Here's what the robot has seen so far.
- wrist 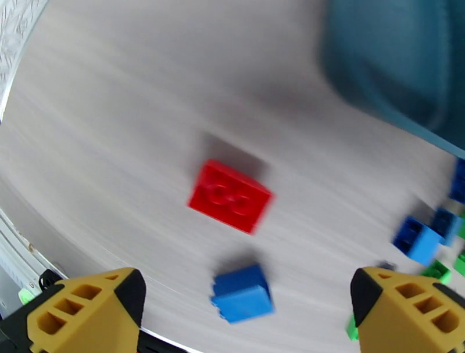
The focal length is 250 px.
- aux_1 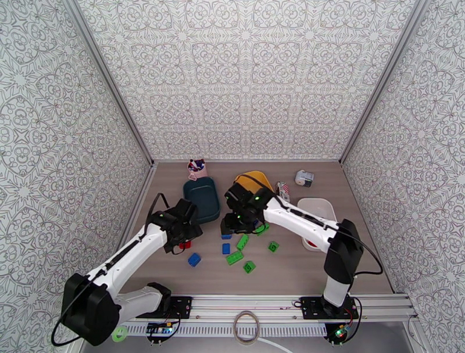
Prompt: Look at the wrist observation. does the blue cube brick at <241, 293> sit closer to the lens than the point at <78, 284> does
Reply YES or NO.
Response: NO

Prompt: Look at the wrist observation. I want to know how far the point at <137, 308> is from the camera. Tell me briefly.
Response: I'd say 84mm.

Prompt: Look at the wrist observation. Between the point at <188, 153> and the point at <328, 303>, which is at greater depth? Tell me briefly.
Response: The point at <328, 303>, by depth.

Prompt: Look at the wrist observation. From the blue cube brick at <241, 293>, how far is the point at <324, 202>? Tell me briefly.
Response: About 93mm.

